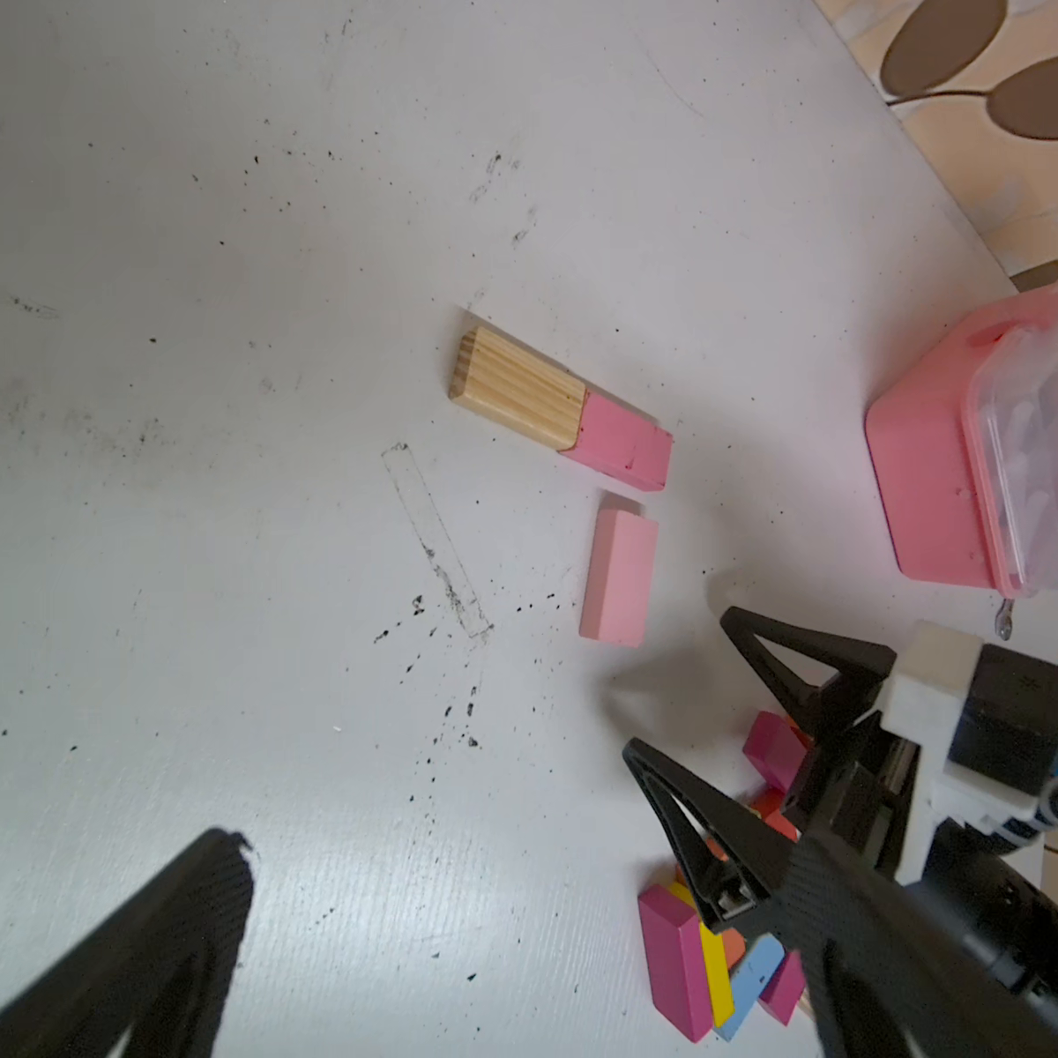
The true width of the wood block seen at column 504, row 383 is 3.3 cm.
